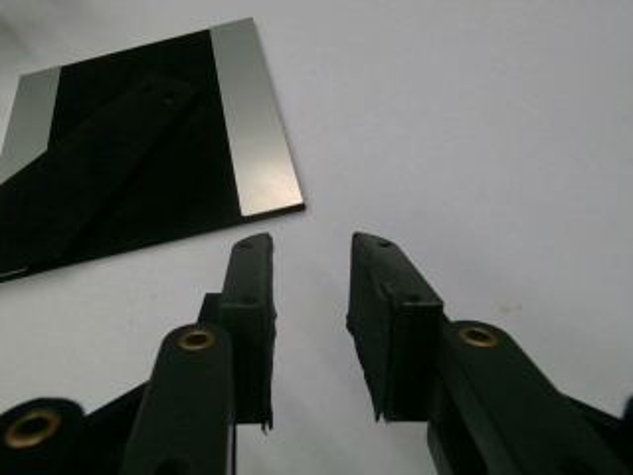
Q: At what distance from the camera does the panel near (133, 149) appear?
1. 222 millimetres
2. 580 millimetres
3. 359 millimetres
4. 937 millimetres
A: 1.
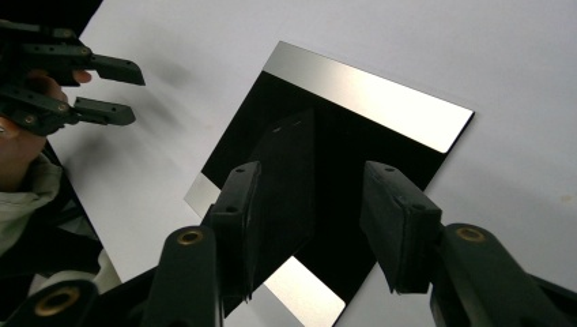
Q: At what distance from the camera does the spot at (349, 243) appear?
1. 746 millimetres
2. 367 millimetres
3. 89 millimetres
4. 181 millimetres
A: 4.
